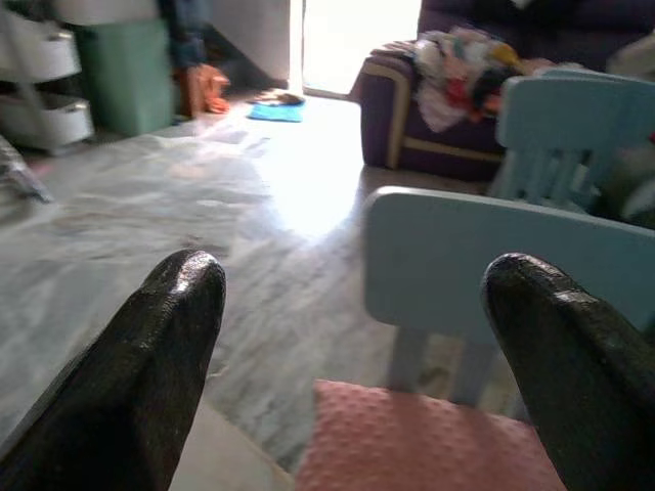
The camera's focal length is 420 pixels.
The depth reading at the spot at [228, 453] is 885 mm.
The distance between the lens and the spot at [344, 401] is 589 mm.
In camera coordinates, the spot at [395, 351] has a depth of 600 mm.
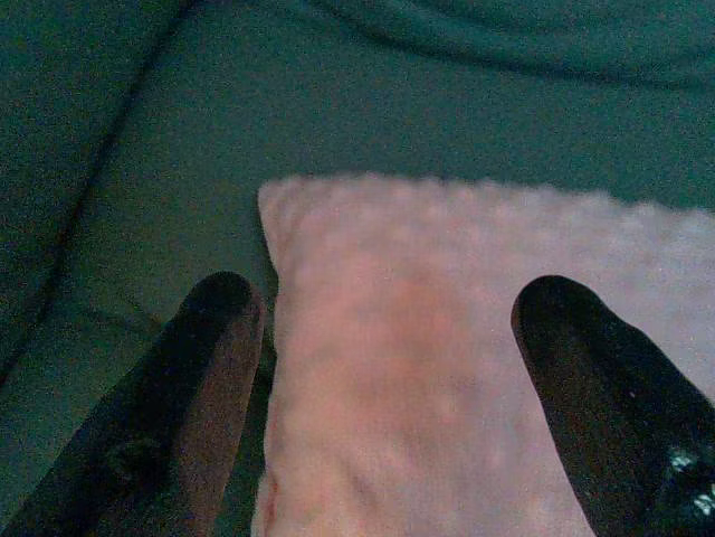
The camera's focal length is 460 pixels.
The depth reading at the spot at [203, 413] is 67 mm.
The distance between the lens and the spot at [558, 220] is 212 mm.
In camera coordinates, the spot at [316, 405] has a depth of 169 mm.
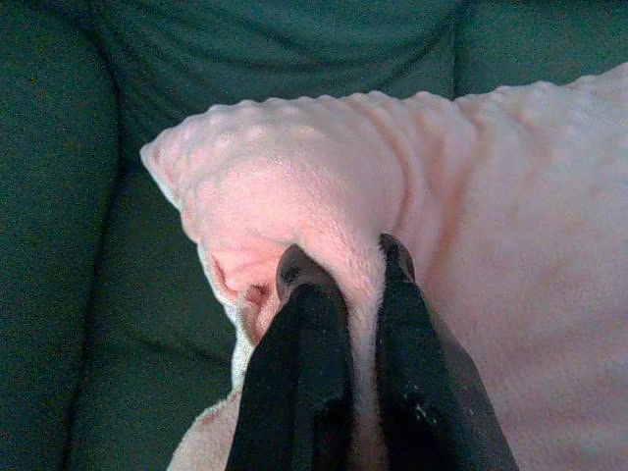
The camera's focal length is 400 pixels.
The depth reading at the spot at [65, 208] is 338 mm.
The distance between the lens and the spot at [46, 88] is 367 mm.
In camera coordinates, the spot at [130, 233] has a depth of 413 mm.
